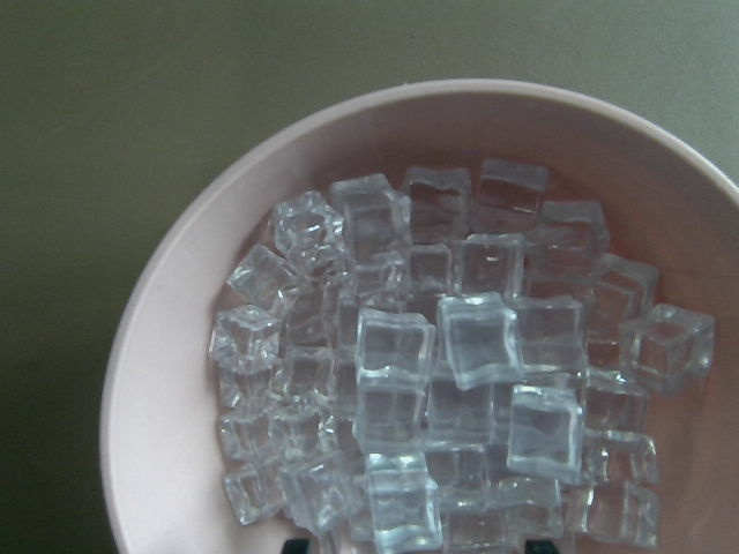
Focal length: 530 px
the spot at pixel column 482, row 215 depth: 18.8 centimeters
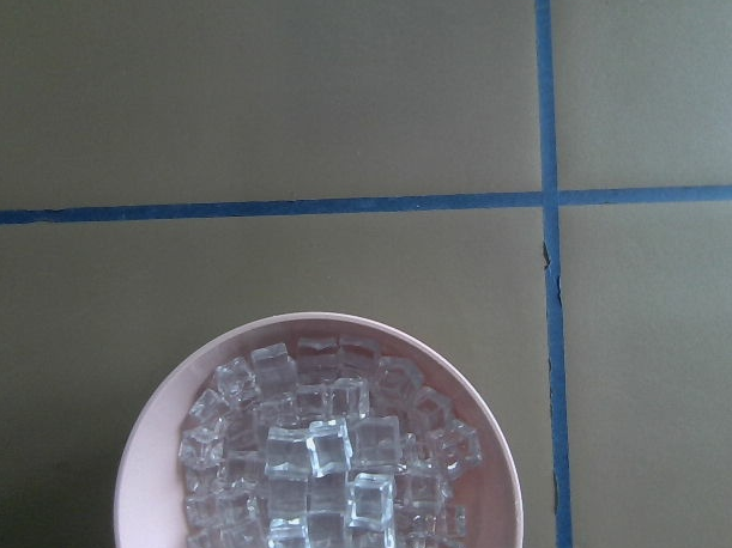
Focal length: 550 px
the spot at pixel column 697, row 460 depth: 36.4 centimeters
